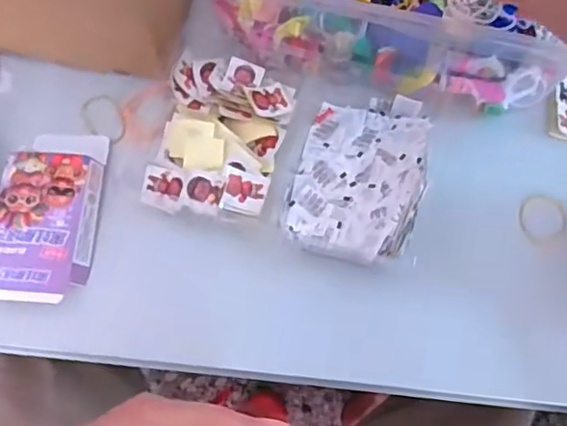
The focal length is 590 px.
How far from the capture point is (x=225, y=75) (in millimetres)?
516

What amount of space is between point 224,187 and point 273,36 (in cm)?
14.6

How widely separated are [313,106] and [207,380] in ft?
2.420

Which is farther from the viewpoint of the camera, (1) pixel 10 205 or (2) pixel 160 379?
(2) pixel 160 379

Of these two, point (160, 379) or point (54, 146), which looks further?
point (160, 379)

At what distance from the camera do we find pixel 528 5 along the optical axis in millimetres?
343

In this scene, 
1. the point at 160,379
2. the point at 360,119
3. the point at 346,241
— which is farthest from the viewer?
the point at 160,379

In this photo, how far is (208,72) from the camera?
51.6 cm

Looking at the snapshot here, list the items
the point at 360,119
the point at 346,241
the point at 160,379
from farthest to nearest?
the point at 160,379 → the point at 360,119 → the point at 346,241

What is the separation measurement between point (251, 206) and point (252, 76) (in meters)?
0.119

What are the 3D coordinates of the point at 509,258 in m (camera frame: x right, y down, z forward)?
(0.200, 0.040, 0.509)

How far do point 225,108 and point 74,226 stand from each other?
0.154m

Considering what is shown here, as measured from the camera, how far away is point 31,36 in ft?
1.758

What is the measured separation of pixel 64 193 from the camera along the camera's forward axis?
485 millimetres

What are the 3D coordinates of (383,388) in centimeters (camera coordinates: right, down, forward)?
(9.2, 16.0, 53.4)

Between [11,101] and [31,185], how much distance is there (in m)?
0.105

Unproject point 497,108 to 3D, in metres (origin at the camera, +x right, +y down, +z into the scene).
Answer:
(0.188, -0.092, 0.509)

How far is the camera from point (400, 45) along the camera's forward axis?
486mm

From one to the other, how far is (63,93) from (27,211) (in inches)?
4.83

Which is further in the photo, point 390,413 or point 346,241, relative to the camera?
point 390,413

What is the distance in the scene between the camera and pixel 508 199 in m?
0.507

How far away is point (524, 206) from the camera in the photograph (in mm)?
504

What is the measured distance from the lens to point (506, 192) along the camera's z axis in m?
0.507
